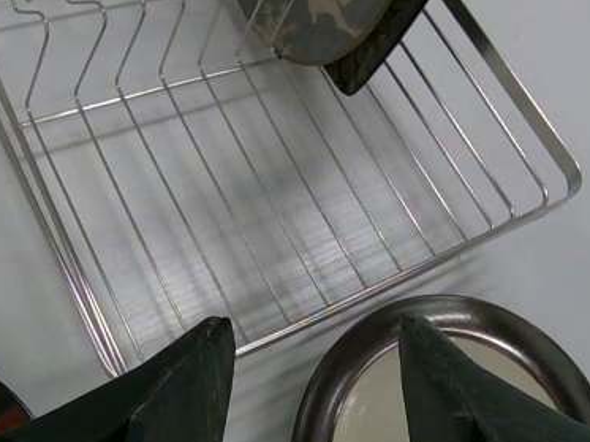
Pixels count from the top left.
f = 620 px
The rack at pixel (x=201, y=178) is positioned to the gripper's left.
Relative to the camera, the rack sits at a depth of 0.437 metres.
